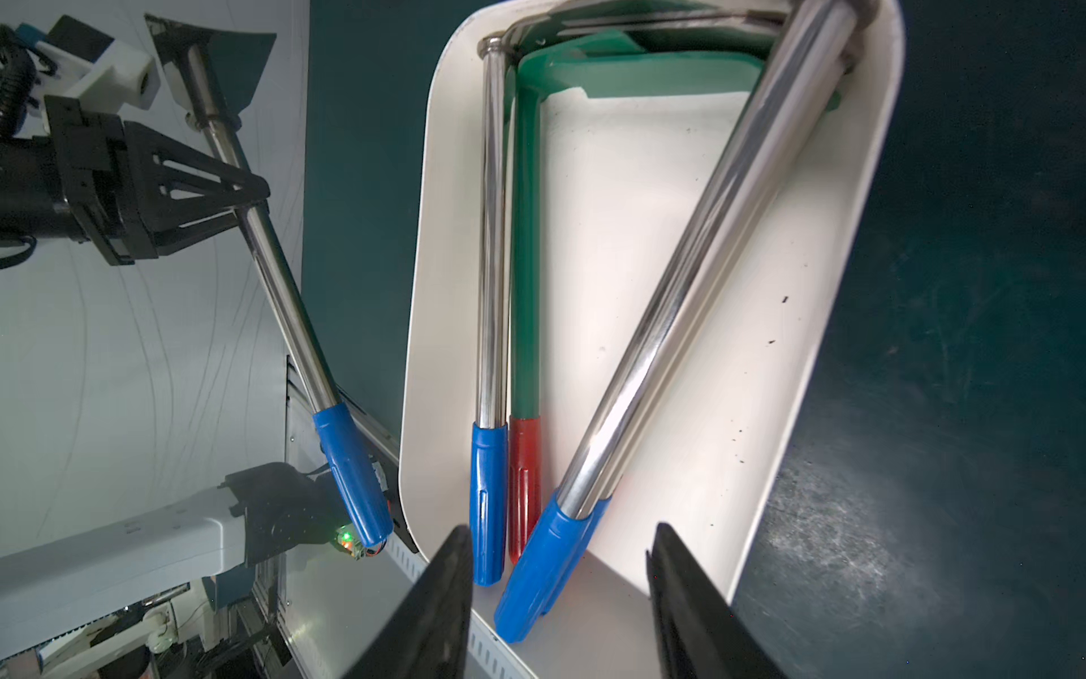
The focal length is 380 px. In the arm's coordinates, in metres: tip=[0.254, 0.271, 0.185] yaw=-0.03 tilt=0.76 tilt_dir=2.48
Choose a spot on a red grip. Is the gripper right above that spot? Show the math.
Red grip: pixel (525, 476)
Going straight down, the gripper lands at: (723, 414)
Gap right in the picture ≈ -0.133 m
Gap up in the picture ≈ -0.060 m
Picture right, in the arm's axes = (cos(yaw), sin(yaw)) = (cos(-0.03), sin(-0.03)) = (1.000, -0.030)
Picture up, in the arm's axes = (-sin(yaw), cos(yaw)) = (0.030, 1.000)
Move = gap right · picture right + gap up · picture up = -0.133 · (1.000, -0.030) + (-0.060) · (0.030, 1.000) = (-0.135, -0.056) m
Target = tip + move = (0.254, 0.271) + (-0.135, -0.056) = (0.119, 0.215) m
Length of the move = √((-0.135)² + (-0.056)²) = 0.146 m
Lined up (within 0.02 m)? 0.146 ≥ 0.02, so no
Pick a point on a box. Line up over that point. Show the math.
Box: pixel (799, 283)
Going straight down, the gripper lands at: (723, 414)
Gap right in the picture ≈ 0.037 m
Gap up in the picture ≈ 0.072 m
Picture right, in the arm's axes = (cos(yaw), sin(yaw)) = (cos(-0.03), sin(-0.03)) = (1.000, -0.030)
Picture up, in the arm's axes = (-sin(yaw), cos(yaw)) = (0.030, 1.000)
Move = gap right · picture right + gap up · picture up = 0.037 · (1.000, -0.030) + 0.072 · (0.030, 1.000) = (0.039, 0.071) m
Target = tip + move = (0.254, 0.271) + (0.039, 0.071) = (0.293, 0.342) m
Length of the move = √(0.039² + 0.071²) = 0.081 m
Lined up to begin with (within 0.02 m)? 0.081 ≥ 0.02, so no
